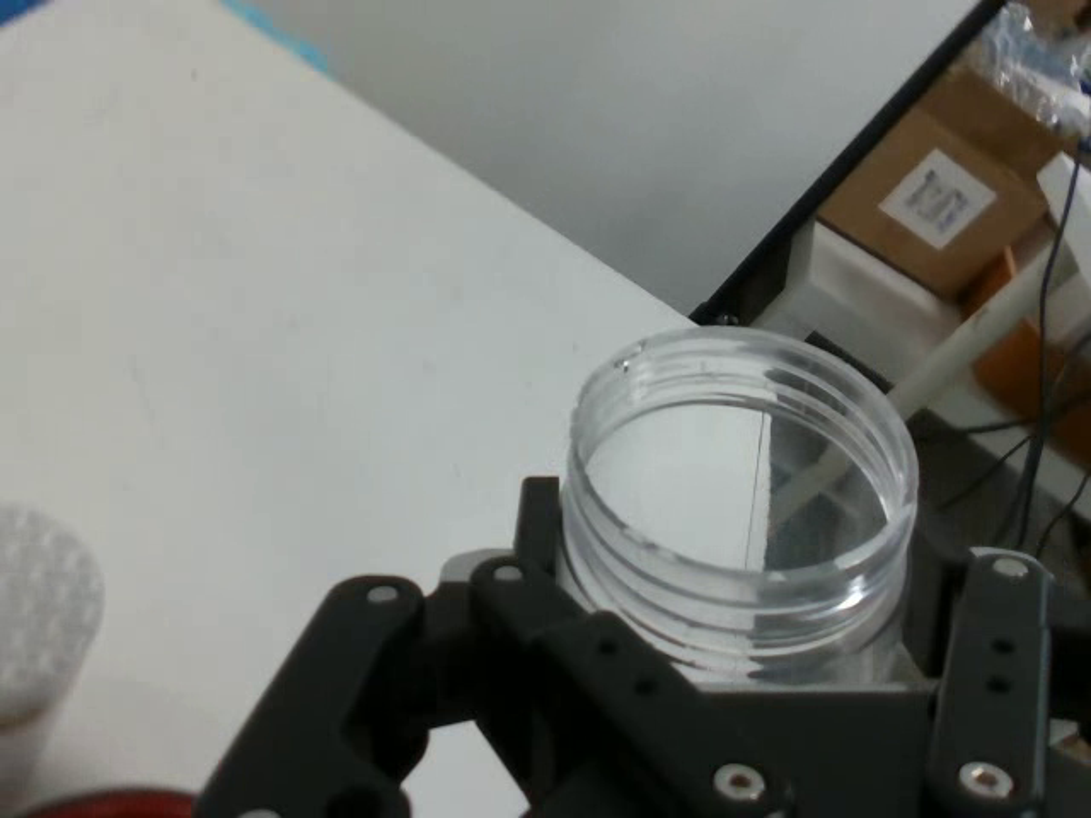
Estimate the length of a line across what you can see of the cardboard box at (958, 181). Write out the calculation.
Real size ≈ 24.2 cm
Edge pixels: (885, 260), (1022, 113)
Size in pixels = √((1022 − 885)² + (260 − 113)²) = 201 px
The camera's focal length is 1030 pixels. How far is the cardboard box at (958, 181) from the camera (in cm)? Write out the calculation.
Depth = focal length × real size ÷ size in pixels = 1030 × 24.2 ÷ 201 = 124.0 cm
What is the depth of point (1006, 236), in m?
1.350
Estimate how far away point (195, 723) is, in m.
0.444
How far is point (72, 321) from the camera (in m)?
0.541
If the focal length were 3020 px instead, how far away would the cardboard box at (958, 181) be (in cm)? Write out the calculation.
Depth = focal length × real size ÷ size in pixels = 3020 × 24.2 ÷ 201 = 363.6 cm
